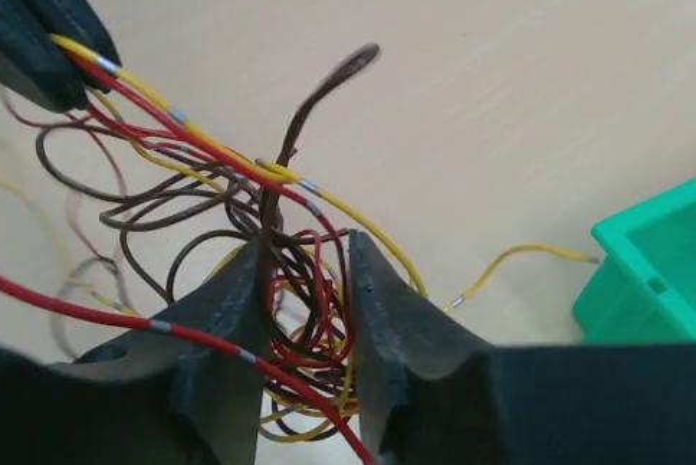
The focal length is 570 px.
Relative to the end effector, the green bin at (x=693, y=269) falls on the right.
